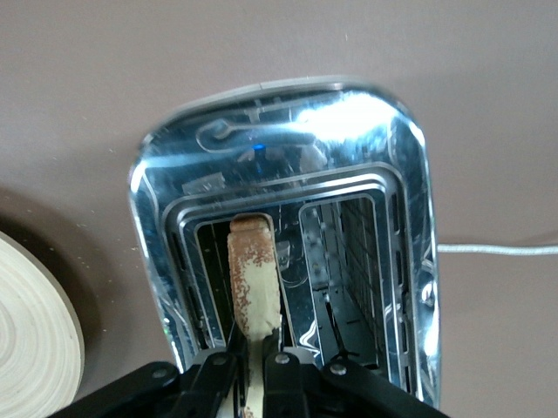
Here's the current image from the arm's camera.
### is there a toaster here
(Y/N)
Y

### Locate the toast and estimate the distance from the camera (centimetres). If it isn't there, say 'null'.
x=254, y=279, 14.3cm

